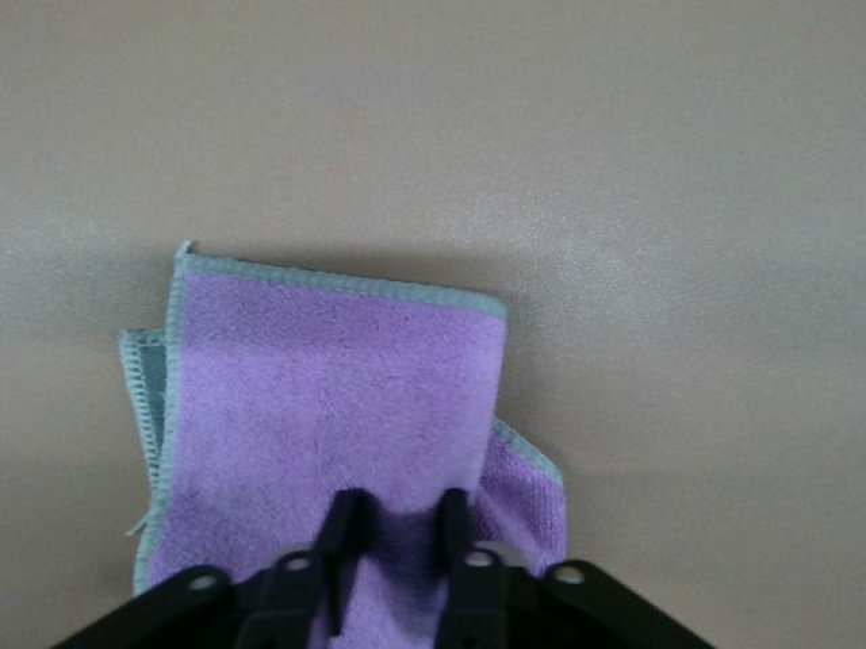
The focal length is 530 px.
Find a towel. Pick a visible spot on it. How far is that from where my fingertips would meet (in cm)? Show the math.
Where the fingertips would meet: at (401, 517), depth ~ 16.4 cm
Towel: at (290, 386), depth ~ 15.7 cm
Forward = object depth - fingertip depth = 15.7 - 16.4 = -0.7 cm
Right of the fingertips ~ -3.3 cm
Down from the fingertips ~ -4.2 cm
Total distance = sqrt(forward**2 + right**2 + down**2) = sqrt((-0.7)**2 + (-3.3)**2 + (-4.2)**2) = 5.4 cm
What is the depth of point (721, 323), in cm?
16.4
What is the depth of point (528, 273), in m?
0.166
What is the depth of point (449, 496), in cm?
15.3
